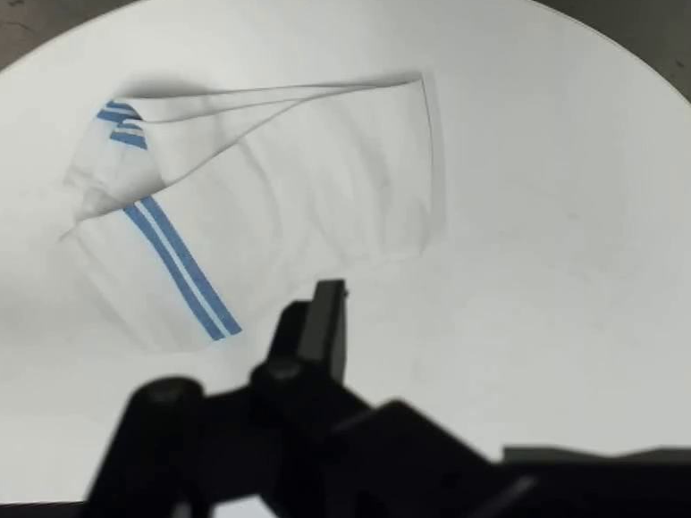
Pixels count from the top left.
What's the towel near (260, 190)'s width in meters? 0.184 metres
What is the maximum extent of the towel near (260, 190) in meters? 0.280 metres
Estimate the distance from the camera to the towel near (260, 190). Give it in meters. 0.507 metres
